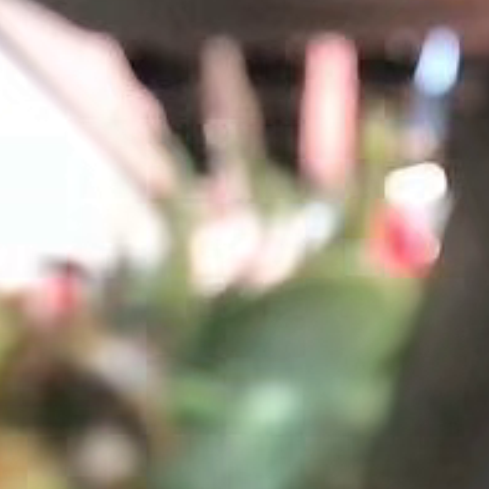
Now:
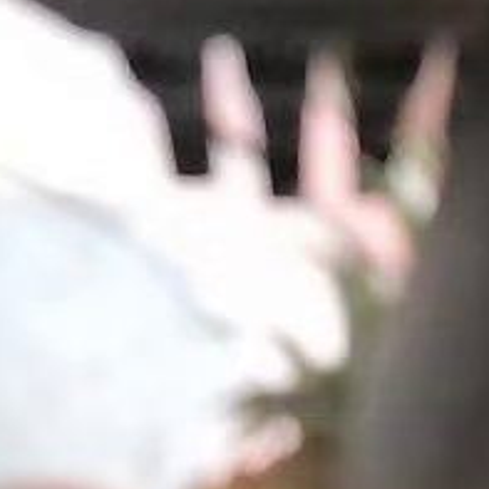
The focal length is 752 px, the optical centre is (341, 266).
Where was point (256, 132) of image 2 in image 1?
moved
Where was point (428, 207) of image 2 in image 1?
moved
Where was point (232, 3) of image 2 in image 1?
on the gripper
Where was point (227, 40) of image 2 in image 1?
on the gripper
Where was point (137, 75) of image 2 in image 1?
on the gripper
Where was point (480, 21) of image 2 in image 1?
on the gripper
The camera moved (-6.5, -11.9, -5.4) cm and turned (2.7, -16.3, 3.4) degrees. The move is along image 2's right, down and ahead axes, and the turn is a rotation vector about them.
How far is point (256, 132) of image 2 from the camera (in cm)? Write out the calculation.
Match in image 1: it moved, so can't triangulate
Depth by eye ≈ 13.2 cm
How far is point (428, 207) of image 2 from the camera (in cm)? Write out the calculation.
Match in image 1: it moved, so can't triangulate
Depth by eye ≈ 6.9 cm
